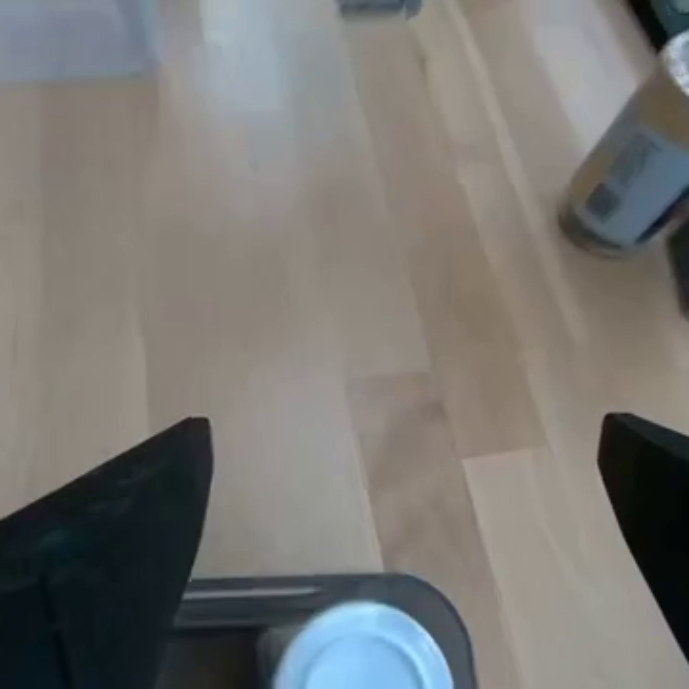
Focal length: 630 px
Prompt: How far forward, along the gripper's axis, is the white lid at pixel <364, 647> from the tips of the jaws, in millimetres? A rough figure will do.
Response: 22

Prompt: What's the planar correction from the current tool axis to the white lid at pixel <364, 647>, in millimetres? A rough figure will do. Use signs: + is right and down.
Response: -6, 68

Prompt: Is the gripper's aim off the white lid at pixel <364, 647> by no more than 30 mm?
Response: No.

